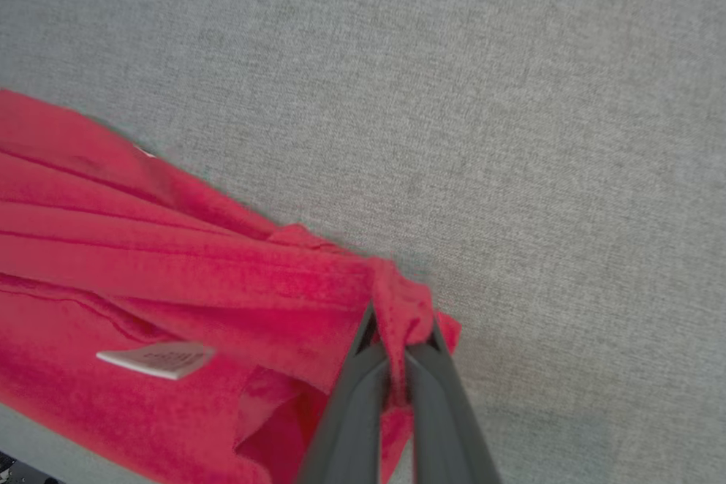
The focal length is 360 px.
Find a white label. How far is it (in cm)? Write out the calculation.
Position in the image: (160, 357)
Edges: (103, 361), (210, 361)
Size in the image = 210 - 103 = 107 px
Physical size: about 4.3 cm
Depth = focal length * physical size / size in the image = 360 * 4.3 / 107 = 14.5 cm
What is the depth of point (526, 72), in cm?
13.8
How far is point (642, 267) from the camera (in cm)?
13.5
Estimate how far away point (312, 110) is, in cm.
14.1
